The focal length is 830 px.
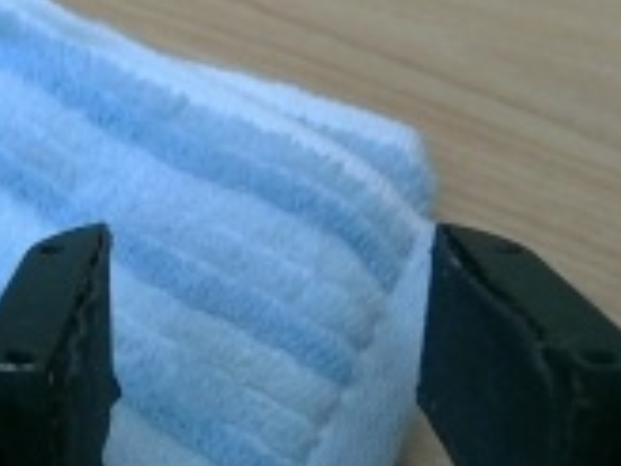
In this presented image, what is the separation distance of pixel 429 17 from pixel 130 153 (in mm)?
76

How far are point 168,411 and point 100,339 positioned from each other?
0.02 meters

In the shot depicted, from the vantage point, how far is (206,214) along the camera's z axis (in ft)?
0.41

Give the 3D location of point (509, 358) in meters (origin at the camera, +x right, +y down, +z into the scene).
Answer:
(0.018, 0.012, 0.080)

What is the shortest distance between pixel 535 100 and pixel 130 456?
0.10 meters

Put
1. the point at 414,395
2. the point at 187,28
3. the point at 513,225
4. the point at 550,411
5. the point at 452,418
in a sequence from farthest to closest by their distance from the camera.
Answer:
1. the point at 187,28
2. the point at 513,225
3. the point at 414,395
4. the point at 452,418
5. the point at 550,411

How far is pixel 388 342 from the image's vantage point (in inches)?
4.66

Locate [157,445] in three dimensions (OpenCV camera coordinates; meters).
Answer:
(-0.020, 0.028, 0.106)

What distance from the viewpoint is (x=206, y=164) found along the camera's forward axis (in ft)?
0.42

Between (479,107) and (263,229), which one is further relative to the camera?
(479,107)

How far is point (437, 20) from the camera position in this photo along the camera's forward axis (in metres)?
0.17

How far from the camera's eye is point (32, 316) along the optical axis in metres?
0.07

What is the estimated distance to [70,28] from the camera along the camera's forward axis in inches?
5.34

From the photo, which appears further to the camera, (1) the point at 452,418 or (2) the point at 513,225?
(2) the point at 513,225

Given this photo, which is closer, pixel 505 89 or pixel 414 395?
pixel 414 395

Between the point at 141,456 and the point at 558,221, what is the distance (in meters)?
0.08

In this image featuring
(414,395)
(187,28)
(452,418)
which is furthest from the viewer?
(187,28)

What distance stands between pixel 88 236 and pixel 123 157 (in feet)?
0.12

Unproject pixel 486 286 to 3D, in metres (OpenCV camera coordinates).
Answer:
(0.017, 0.005, 0.086)

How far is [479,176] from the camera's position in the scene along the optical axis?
15.2 cm

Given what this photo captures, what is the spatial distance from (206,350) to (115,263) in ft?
0.07

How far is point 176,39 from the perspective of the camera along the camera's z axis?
6.62 inches

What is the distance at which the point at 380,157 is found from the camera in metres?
0.14
